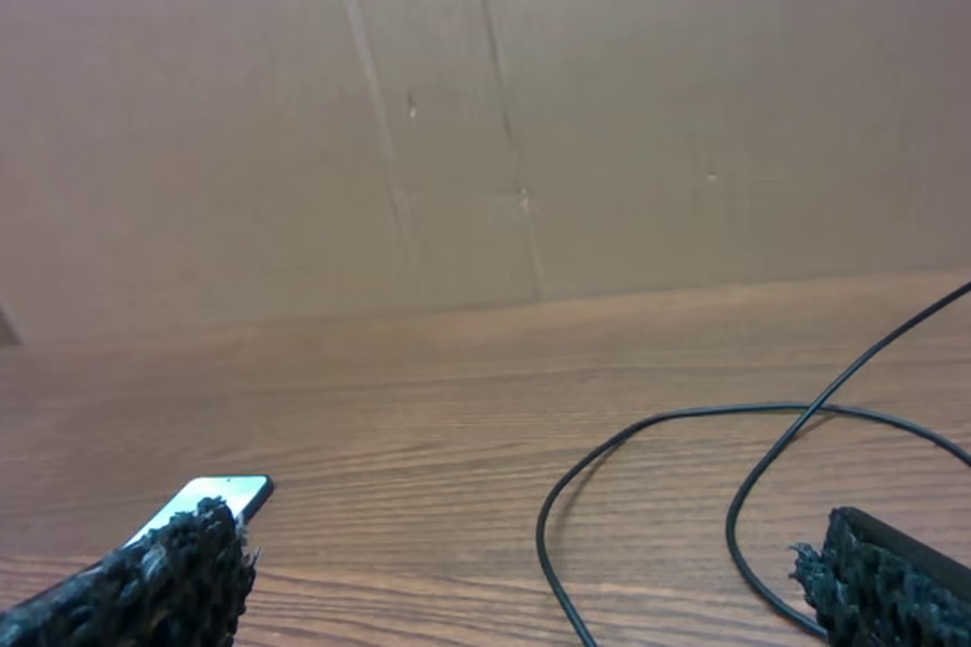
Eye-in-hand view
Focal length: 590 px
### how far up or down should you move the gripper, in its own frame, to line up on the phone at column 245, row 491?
21.6 cm down

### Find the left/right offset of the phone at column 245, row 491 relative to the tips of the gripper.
21.6 cm to the left

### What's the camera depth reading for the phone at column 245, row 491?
about 42.0 cm

